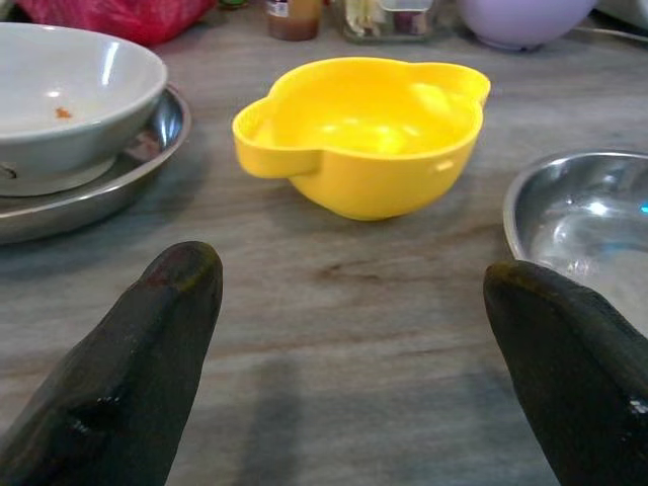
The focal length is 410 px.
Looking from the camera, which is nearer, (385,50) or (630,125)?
(630,125)

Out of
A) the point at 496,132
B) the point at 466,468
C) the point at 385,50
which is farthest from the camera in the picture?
the point at 385,50

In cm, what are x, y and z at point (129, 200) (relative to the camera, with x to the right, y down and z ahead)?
(-10.3, -2.2, 21.4)

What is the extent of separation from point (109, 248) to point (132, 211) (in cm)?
2.8

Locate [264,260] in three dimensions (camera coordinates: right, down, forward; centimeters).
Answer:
(-3.0, 0.9, 20.3)

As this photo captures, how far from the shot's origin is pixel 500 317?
95 millimetres

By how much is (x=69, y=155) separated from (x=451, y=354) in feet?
0.62

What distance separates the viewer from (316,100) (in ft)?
0.78

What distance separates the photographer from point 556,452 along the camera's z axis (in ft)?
0.24

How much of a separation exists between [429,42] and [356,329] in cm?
35.4

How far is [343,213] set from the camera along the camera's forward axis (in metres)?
0.21

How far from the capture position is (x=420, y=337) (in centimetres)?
17.5

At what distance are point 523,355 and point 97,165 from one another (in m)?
0.21

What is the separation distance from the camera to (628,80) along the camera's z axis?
0.37m

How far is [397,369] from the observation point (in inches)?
6.50

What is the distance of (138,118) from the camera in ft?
0.68

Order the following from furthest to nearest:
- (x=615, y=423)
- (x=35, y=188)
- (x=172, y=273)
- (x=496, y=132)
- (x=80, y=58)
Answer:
1. (x=496, y=132)
2. (x=80, y=58)
3. (x=35, y=188)
4. (x=172, y=273)
5. (x=615, y=423)

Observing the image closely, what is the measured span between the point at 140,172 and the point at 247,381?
0.11 metres

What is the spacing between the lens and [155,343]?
6.4cm

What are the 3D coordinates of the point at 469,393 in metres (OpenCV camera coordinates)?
(0.055, 0.058, 0.159)

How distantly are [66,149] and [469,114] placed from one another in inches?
7.50

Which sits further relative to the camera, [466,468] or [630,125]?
[630,125]

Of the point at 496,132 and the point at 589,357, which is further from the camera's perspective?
the point at 496,132
